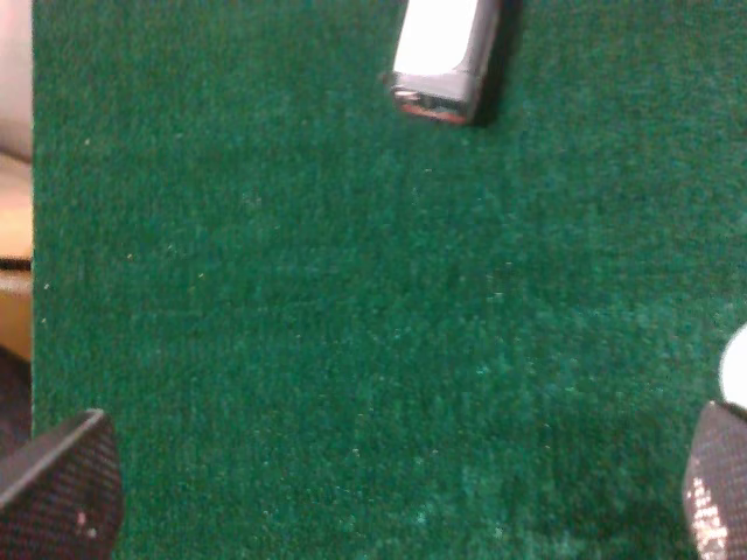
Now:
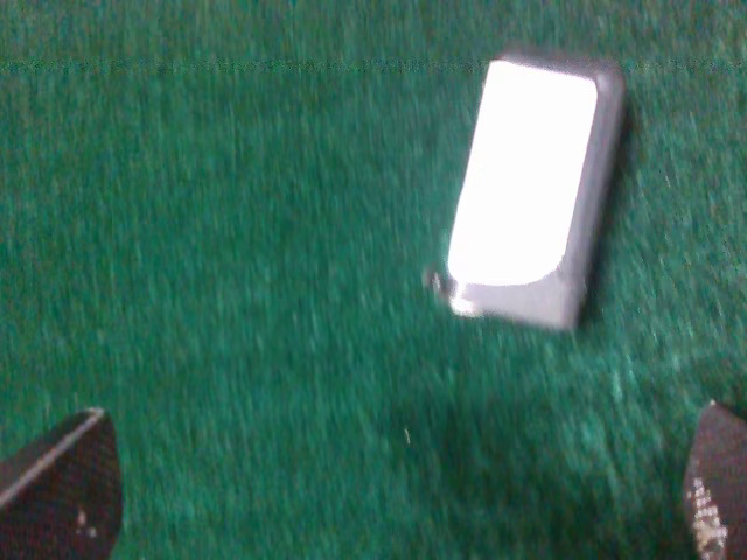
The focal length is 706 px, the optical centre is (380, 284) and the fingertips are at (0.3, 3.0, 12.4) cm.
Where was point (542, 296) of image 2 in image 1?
[452, 83]
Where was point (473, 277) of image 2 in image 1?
[409, 70]
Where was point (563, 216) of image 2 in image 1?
[466, 17]
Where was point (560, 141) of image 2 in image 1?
out of view
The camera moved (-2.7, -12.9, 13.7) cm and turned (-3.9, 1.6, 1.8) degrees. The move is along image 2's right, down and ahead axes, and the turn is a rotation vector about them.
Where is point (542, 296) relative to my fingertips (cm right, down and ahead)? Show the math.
Same point in image 1: (452, 83)
Lens distortion: small
Without the rotation = (452, 83) rotated by (3.9, -1.6, -1.8) degrees = (426, 29)
Parallax in y = 29 - 296 = -267 px
Pixels from centre = 29 - 284 = -255 px
Depth = (focal length · move down - pixels from centre · move ahead) / parallax = (706 · (-12.9) - (-255) · 13.7) / (-267) = (-9107.4 - (-3493.5)) / (-267) = -5613.9 / (-267) = 21.0 cm
Right of the camera = (x - centre x) · depth / focal length = (542 - 380) · 21.0 / 706 = 4.8 cm
Down from the camera = (y - centre y) · depth / focal length = (296 - 284) · 21.0 / 706 = 0.4 cm
Offset = (right, down, depth) - fingertips = (4.8, 0.4, 21.0) - (0.3, 3.0, 12.4) = (4.5, -2.6, 8.6) cm
Between the fingers? no
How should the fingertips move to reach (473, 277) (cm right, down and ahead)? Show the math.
Same point in image 1: (409, 70)
Lens distortion: small
Without the rotation = (409, 70) rotated by (3.9, -1.6, -1.8) degrees = (382, 16)
Parallax in y = 16 - 277 = -261 px
Pixels from centre = 16 - 284 = -268 px
Depth = (focal length · move down - pixels from centre · move ahead) / parallax = (706 · (-12.9) - (-268) · 13.7) / (-261) = (-9107.4 - (-3671.6)) / (-261) = -5435.8 / (-261) = 20.8 cm
Right of the camera = (x - centre x) · depth / focal length = (473 - 380) · 20.8 / 706 = 2.7 cm
Down from the camera = (y - centre y) · depth / focal length = (277 - 284) · 20.8 / 706 = -0.2 cm
Offset = (right, down, depth) - fingertips = (2.7, -0.2, 20.8) - (0.3, 3.0, 12.4) = (2.4, -3.2, 8.4) cm
Between the fingers? no
